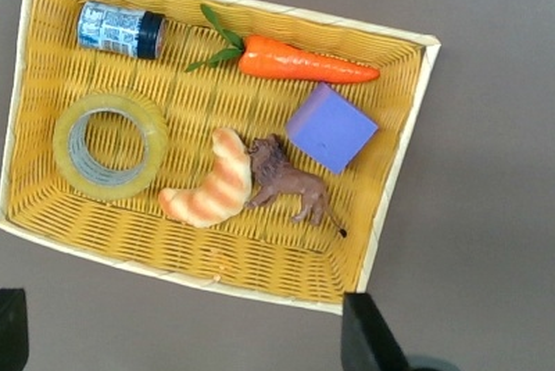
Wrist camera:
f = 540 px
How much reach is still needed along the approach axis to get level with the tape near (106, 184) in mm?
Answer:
385 mm.
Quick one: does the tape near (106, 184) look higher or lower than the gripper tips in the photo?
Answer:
Higher.
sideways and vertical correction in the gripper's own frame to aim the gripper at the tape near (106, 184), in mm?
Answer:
Left: 108 mm, down: 62 mm.
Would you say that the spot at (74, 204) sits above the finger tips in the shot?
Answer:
Yes.
